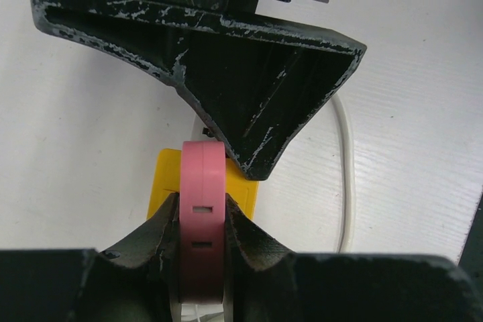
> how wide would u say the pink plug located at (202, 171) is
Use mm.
17 millimetres, roughly.
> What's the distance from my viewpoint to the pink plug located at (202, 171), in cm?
About 11.1 centimetres from the camera.
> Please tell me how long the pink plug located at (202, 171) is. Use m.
Approximately 0.062 metres.
